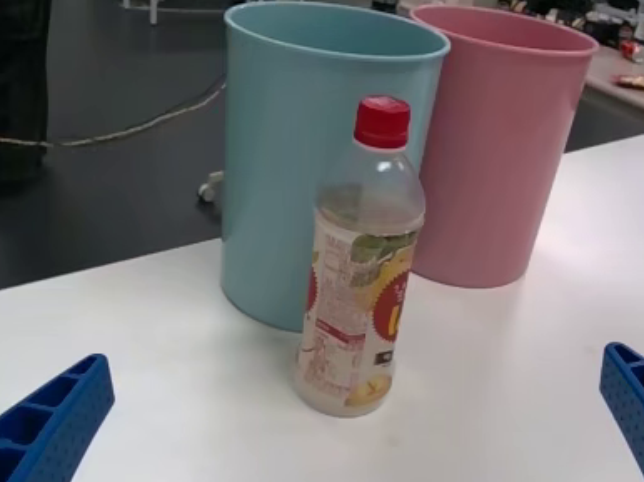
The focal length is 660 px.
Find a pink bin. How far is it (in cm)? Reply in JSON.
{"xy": [498, 139], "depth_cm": 52.8}
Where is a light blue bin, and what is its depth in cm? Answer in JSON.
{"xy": [316, 149], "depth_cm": 43.3}
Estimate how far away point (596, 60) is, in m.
2.030
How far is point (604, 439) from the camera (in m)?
0.435
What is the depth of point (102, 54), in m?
4.028
